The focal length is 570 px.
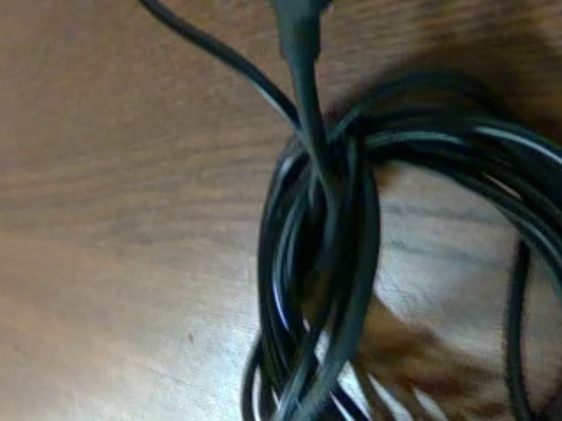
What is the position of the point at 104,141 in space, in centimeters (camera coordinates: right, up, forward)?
(-7.1, 2.8, 23.5)

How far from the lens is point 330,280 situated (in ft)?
0.437

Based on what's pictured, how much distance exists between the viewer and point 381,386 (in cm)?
16.2

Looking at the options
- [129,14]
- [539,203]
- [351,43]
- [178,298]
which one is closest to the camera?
[539,203]

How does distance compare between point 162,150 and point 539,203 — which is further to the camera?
point 162,150

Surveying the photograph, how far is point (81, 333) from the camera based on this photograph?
30.3 cm

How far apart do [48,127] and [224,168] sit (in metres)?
0.123

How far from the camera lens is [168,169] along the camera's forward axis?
0.687ft

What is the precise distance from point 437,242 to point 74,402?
0.281 metres

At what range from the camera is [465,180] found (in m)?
0.120

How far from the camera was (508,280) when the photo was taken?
0.417 ft

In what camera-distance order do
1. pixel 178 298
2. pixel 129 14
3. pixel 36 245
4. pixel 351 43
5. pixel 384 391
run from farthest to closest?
pixel 36 245 > pixel 178 298 > pixel 129 14 > pixel 384 391 > pixel 351 43

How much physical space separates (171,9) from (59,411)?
0.928ft

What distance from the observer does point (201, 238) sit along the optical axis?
20.5 cm

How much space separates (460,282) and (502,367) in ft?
0.074

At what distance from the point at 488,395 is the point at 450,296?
0.087 ft

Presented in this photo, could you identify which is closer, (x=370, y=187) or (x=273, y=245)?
(x=370, y=187)

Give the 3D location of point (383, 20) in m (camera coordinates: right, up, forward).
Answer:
(0.024, 0.044, 0.134)

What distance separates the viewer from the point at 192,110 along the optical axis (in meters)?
0.191

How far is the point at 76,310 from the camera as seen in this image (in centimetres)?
30.1

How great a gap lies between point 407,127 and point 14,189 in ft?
0.845

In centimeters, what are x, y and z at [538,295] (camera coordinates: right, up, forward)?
(5.6, -1.9, 12.3)

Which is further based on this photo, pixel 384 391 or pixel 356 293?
pixel 384 391
